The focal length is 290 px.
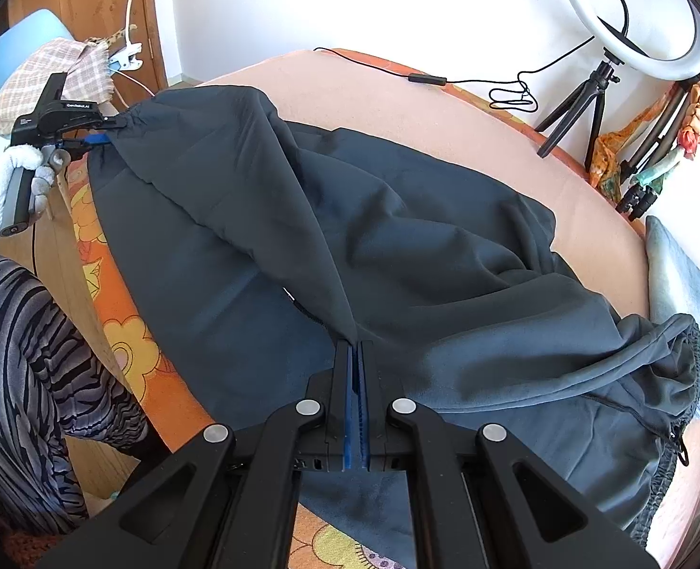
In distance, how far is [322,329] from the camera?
17.3cm

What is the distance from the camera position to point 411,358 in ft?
0.525

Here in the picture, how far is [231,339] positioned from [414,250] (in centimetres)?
13.4

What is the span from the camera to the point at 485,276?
0.191 m

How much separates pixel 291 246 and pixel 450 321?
0.360ft

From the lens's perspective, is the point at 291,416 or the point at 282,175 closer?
the point at 291,416

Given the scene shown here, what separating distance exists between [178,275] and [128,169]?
186mm

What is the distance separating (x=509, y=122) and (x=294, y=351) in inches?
19.48

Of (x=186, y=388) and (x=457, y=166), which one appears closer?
(x=186, y=388)

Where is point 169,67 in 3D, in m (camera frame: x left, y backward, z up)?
(1.017, -1.070, 1.204)

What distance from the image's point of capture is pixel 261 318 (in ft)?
0.576

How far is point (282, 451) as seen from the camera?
6.1 cm

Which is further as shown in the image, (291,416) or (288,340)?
(288,340)

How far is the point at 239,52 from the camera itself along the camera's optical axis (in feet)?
2.526

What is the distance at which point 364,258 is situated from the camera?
0.655 ft

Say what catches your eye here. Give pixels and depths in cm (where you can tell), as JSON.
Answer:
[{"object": "tripod", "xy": [594, 90]}, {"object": "orange flowered cover", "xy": [124, 336], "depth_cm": 16.3}]

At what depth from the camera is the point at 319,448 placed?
0.068 m

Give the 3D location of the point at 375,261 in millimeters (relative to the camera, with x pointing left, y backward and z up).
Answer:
(-18, -199, 16)
